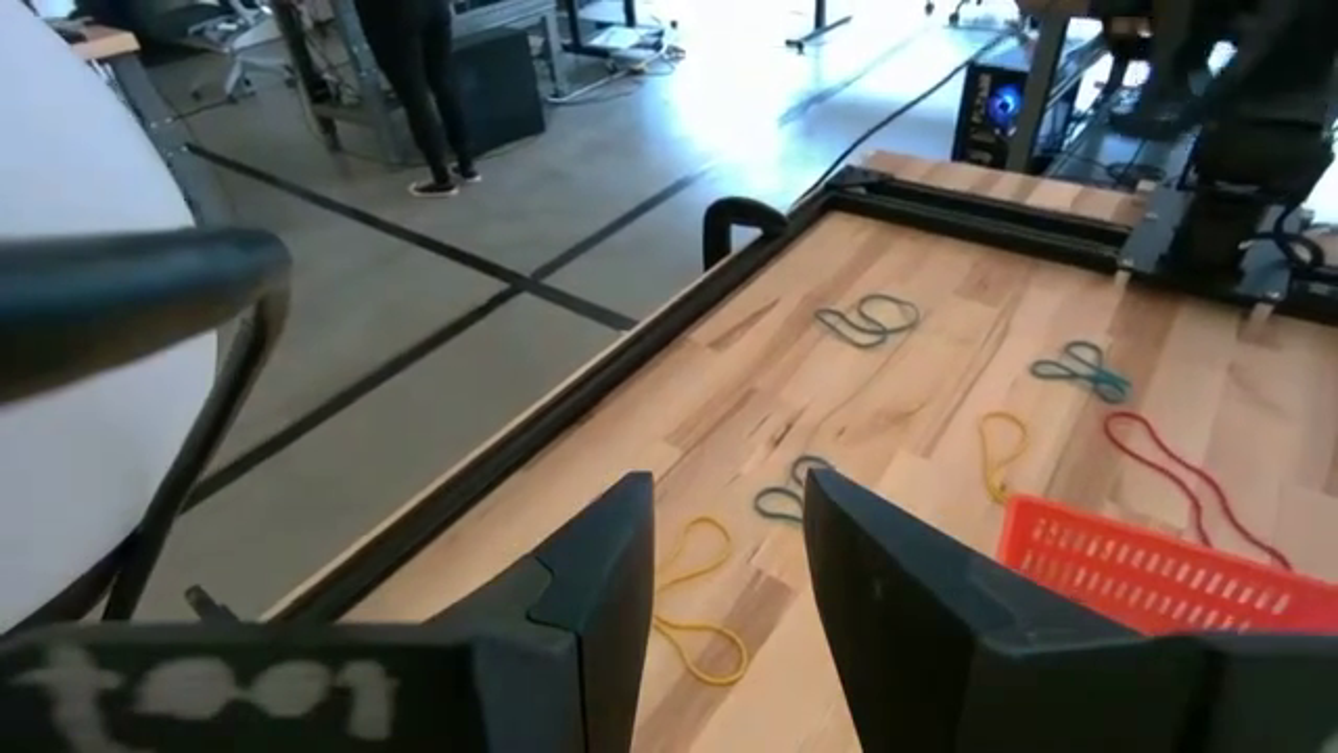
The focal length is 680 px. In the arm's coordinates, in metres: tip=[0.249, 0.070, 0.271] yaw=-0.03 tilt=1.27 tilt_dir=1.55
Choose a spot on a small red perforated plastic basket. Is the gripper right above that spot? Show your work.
Small red perforated plastic basket: at (1167, 586)
Going straight down, the gripper lands: below the image
Error right in the image ≈ 0.252 m
Error up in the image ≈ 0.150 m
Image right, in the arm's axes = (cos(yaw), sin(yaw)) = (cos(-0.03), sin(-0.03)) = (1.000, -0.030)
Image up, in the arm's axes = (-sin(yaw), cos(yaw)) = (0.030, 1.000)
Move = error right * image right + error up * image up = 0.252 * (1.000, -0.030) + 0.150 * (0.030, 1.000) = (0.257, 0.142) m
Goal = tip + move = (0.249, 0.070) + (0.257, 0.142) = (0.506, 0.212) m
Distance to move = sqrt(0.257^2 + 0.142^2) = 0.294 m
Lined up (within 0.02 m)? 0.294 >= 0.02, so no
